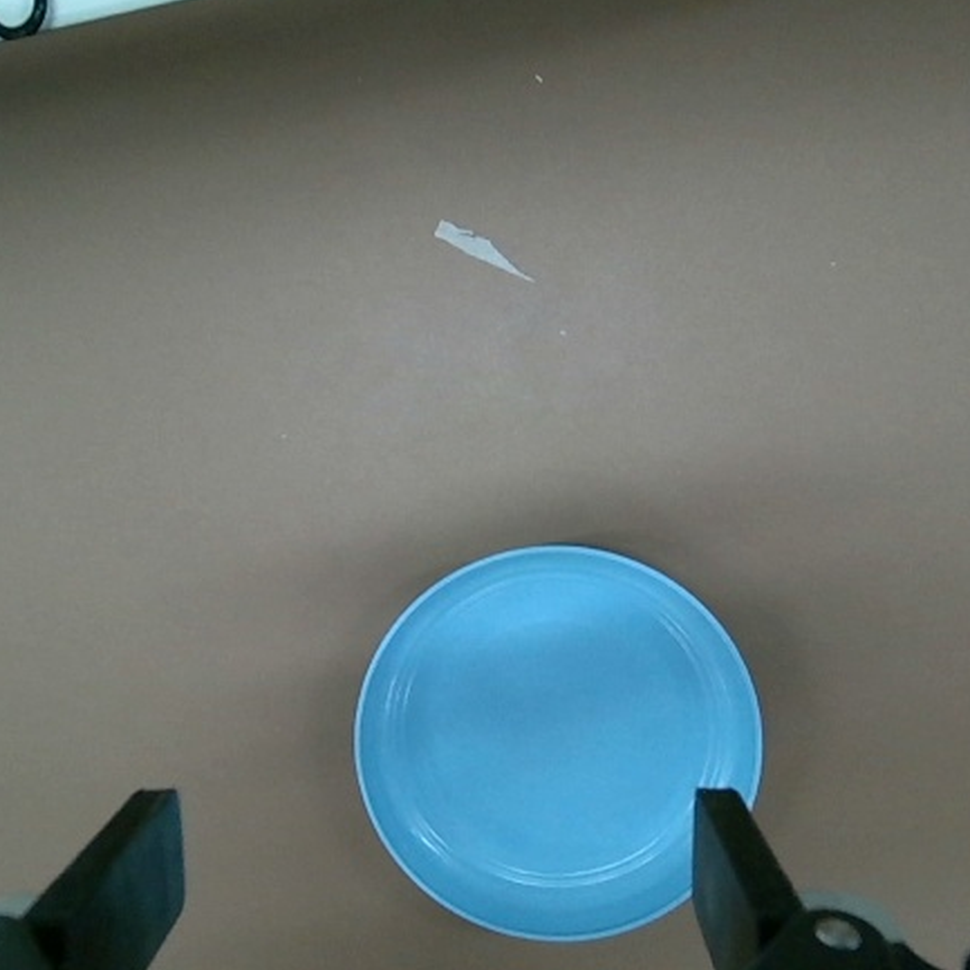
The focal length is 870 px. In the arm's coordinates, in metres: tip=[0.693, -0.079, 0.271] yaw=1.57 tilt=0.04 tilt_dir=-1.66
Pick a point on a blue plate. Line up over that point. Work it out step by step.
Blue plate: pixel (549, 704)
Going straight down, the gripper lands at: (496, 565)
Gap right in the image ≈ 0.024 m
Gap up in the image ≈ -0.076 m
Image right, in the arm's axes = (cos(yaw), sin(yaw)) = (cos(1.57), sin(1.57)) = (0.001, 1.000)
Image up, in the arm's axes = (-sin(yaw), cos(yaw)) = (-1.000, 0.001)
Move = gap right · image right + gap up · image up = 0.024 · (0.001, 1.000) + (-0.076) · (-1.000, 0.001) = (0.076, 0.024) m
Target = tip + move = (0.693, -0.079) + (0.076, 0.024) = (0.769, -0.055) m
Length of the move = √(0.076² + 0.024²) = 0.080 m
Lined up already (within 0.02 m)? 0.080 ≥ 0.02, so no
